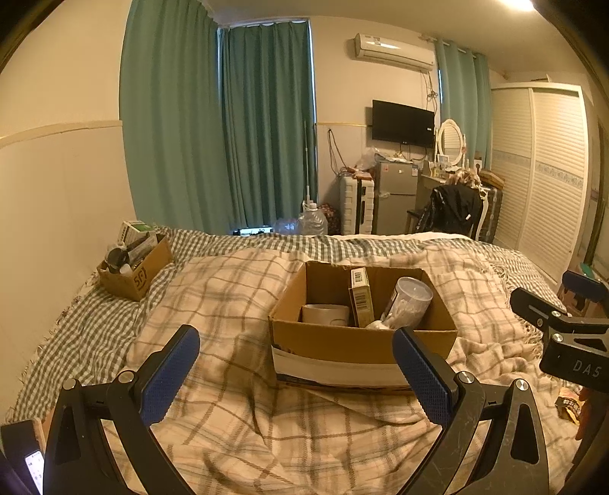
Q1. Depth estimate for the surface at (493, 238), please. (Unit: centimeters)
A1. 203.9 cm.

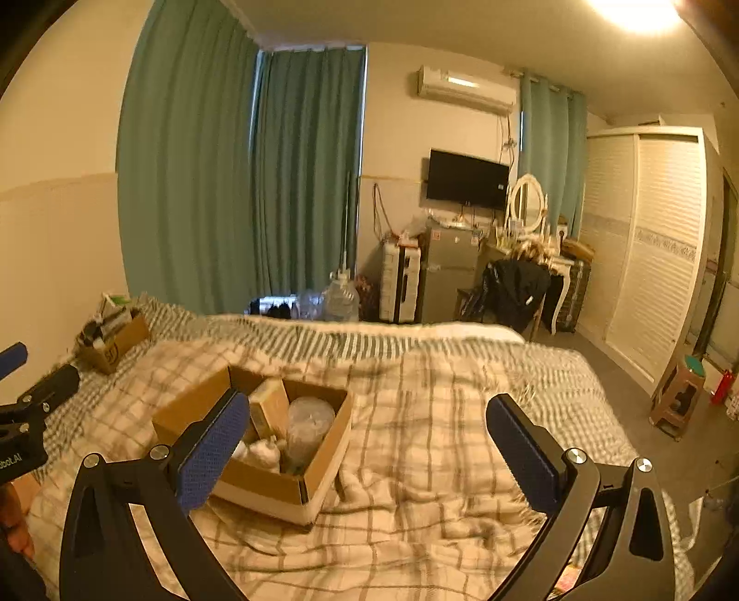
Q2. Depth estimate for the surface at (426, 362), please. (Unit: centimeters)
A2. 54.8 cm.

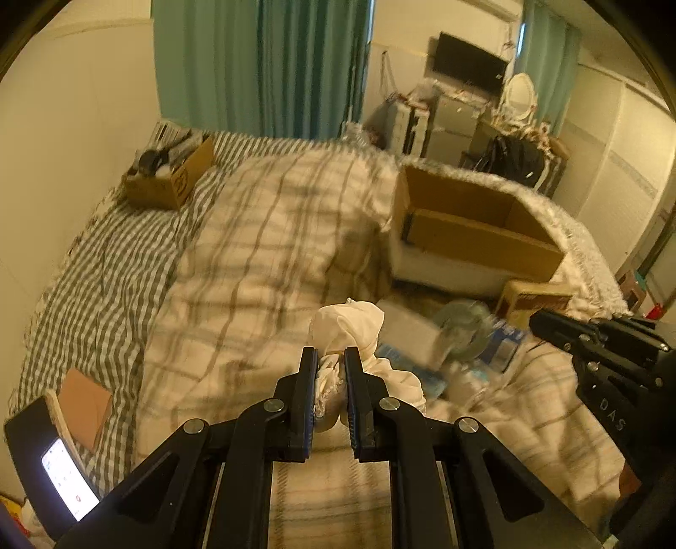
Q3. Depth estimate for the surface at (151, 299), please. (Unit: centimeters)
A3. 31.6 cm.

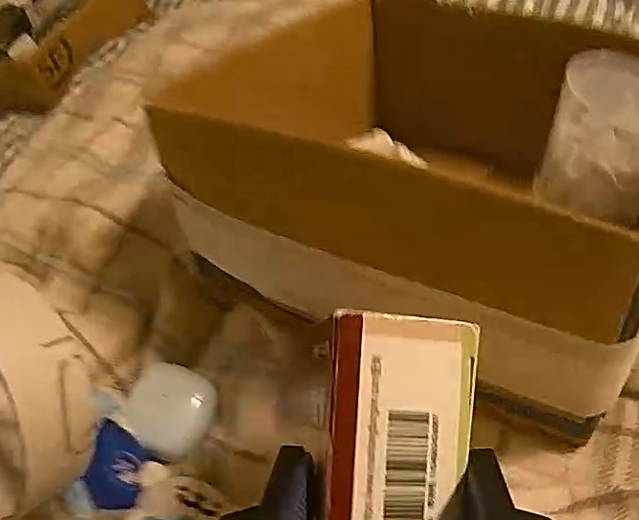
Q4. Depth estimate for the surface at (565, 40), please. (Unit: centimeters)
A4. 28.6 cm.

